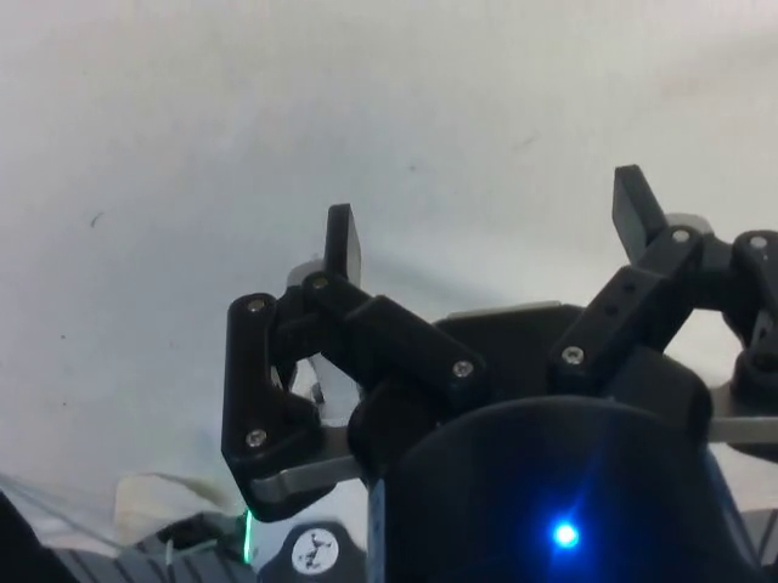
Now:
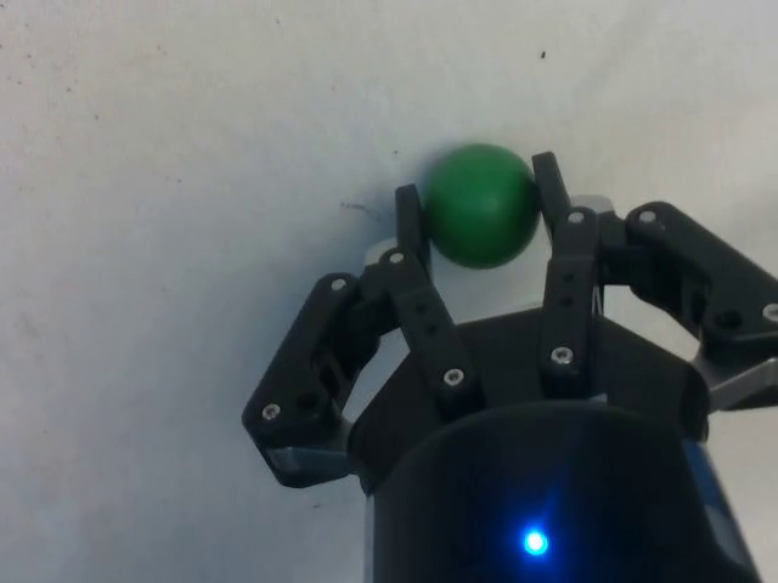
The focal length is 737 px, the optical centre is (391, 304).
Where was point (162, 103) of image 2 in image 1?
out of view
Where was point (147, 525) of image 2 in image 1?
[300, 137]
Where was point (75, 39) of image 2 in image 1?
out of view
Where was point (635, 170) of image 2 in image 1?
out of view
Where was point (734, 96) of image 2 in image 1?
out of view
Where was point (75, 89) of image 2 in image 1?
out of view
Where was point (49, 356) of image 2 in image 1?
out of view
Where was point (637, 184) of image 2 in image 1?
out of view
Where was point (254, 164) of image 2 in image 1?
out of view
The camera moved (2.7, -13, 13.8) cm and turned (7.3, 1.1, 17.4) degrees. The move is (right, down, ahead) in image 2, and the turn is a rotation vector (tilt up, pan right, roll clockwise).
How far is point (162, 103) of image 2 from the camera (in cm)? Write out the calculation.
Same point in image 1: out of view, so can't triangulate
Depth ≈ 24.6 cm
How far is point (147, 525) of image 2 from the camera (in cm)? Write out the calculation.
Same point in image 1: (300, 137)
Lens distortion: small
With the camera's turn undone = (300, 137) rotated by (-7.3, -1.1, -17.4) degrees = (256, 268)
Shift in y = 268 - 525 = -257 px
Pixels from centre = 268 - 304 = -36 px
Depth = (focal length × move down - pixels from centre × move ahead) / shift = (737 × (-13) - (-36) × 13.8) / (-257) = (-9581 - (-496.8)) / (-257) = -9084.2 / (-257) = 35.3 cm
